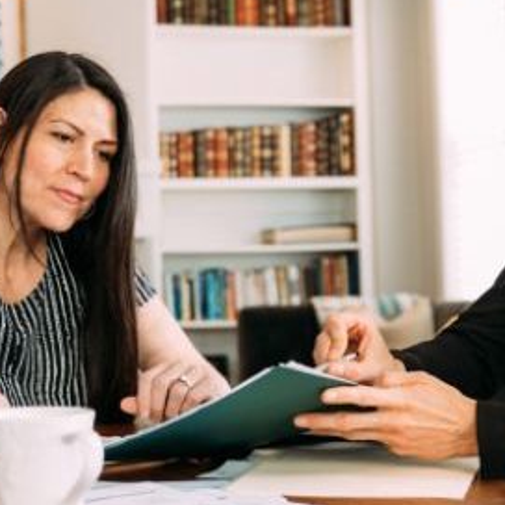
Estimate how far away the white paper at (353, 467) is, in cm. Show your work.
Edge pixels: (245, 472), (478, 470)
Physical size ≈ 21.9 cm
Apparent size = √((478 − 245)² + (472 − 470)²) = 233 px
Focal length ≈ 1300 px
Distance from the camera = focal length × physical size / apparent size = 1300 × 21.9 / 233 = 122.2 cm
